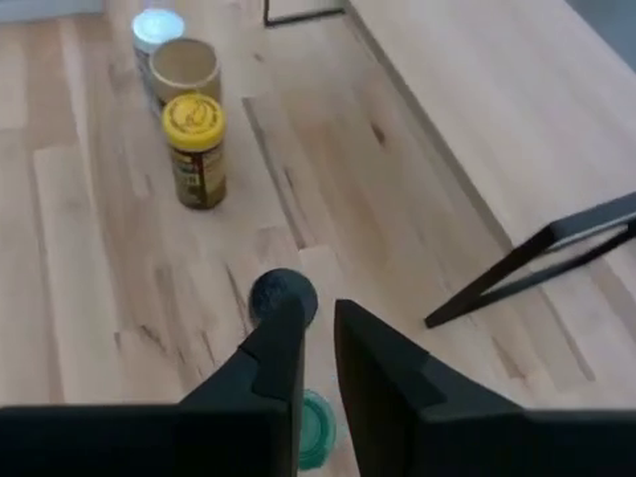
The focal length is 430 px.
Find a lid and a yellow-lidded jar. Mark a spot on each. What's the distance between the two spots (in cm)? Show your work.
Lid: at (159, 24), depth ≈ 37.3 cm
Yellow-lidded jar: at (194, 117), depth ≈ 33.0 cm
Offset in the image plane ≈ 10.2 cm
Depth offset = 37.3 − 33.0 = 4.3 cm
Distance = √(offset in the image plane² + depth offset²) = √(10.2² + 4.3²) = 11.1 cm
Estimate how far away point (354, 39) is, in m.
0.547
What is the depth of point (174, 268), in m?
0.392
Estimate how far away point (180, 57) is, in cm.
35.7
